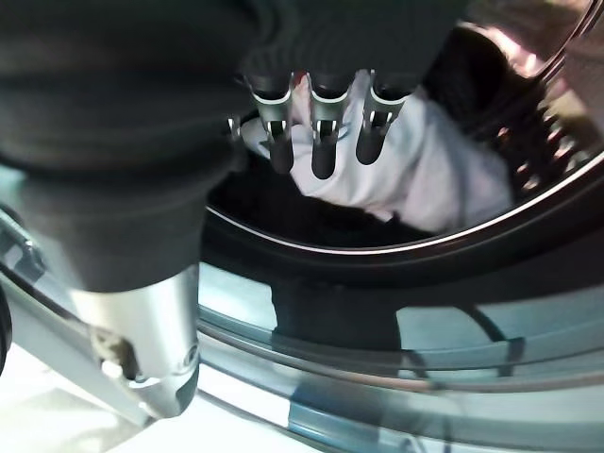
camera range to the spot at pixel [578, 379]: 11.4 centimetres
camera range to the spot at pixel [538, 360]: 12.1 centimetres
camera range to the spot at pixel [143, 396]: 9.4 centimetres
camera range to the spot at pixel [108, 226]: 6.0 centimetres
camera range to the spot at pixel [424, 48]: 6.1 centimetres
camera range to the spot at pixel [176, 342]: 8.9 centimetres
